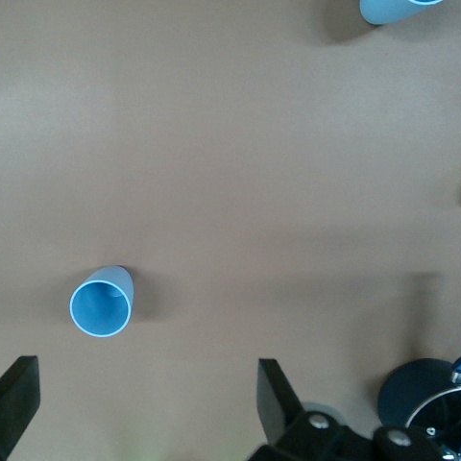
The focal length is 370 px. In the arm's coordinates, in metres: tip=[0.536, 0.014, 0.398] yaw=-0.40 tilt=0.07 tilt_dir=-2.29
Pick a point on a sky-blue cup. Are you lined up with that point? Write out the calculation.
Sky-blue cup: pixel (102, 302)
Where the gripper would land: (172, 223)
Offset right in the picture ≈ -0.104 m
Offset up in the picture ≈ -0.111 m
Picture right, in the arm's axes = (cos(yaw), sin(yaw)) = (cos(-0.40), sin(-0.40)) = (0.921, -0.389)
Picture up, in the arm's axes = (-sin(yaw), cos(yaw)) = (0.389, 0.921)
Move = offset right · picture right + offset up · picture up = -0.104 · (0.921, -0.389) + (-0.111) · (0.389, 0.921) = (-0.139, -0.062) m
Goal = tip + move = (0.536, 0.014) + (-0.139, -0.062) = (0.397, -0.048) m
Distance to move = √((-0.139)² + (-0.062)²) = 0.152 m
Lined up (within 0.02 m)? 0.152 ≥ 0.02, so no
